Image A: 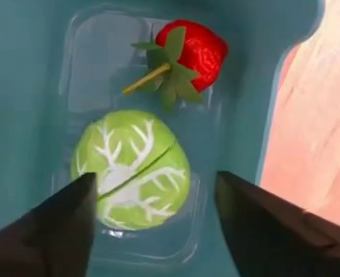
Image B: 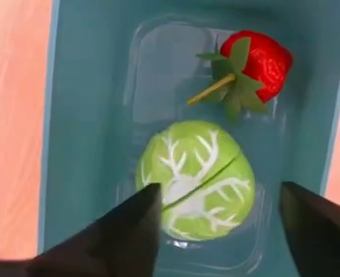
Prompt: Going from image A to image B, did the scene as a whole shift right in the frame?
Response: yes

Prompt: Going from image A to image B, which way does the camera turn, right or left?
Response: left

